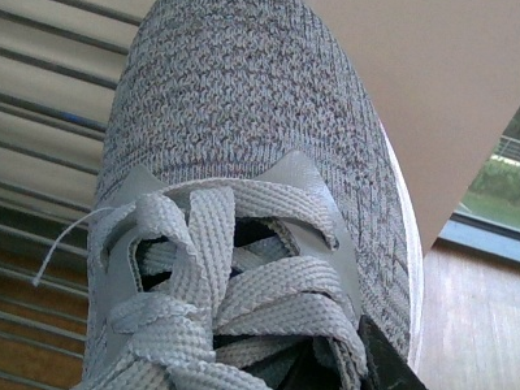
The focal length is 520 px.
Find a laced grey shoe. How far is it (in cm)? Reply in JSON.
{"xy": [251, 230], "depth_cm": 9.1}
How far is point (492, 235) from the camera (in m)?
1.24
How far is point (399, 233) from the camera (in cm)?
12.9
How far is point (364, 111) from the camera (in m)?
0.15
